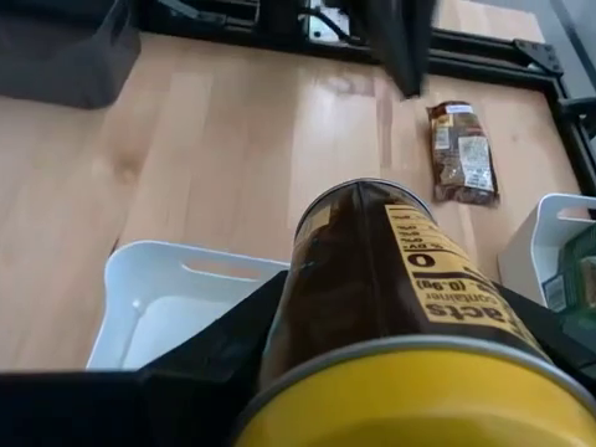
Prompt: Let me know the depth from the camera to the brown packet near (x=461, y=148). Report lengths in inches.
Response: 17.0 inches

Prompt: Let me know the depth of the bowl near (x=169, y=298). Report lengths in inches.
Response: 13.1 inches

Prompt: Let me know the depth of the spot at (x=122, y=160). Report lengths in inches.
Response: 15.9 inches

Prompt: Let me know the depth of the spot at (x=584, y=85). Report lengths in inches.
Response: 78.3 inches

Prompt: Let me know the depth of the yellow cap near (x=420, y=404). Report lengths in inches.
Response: 1.7 inches

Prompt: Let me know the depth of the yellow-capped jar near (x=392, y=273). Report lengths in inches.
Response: 2.6 inches

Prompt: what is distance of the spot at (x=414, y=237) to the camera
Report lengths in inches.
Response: 3.1 inches

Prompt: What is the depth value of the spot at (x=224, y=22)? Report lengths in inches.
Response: 19.6 inches

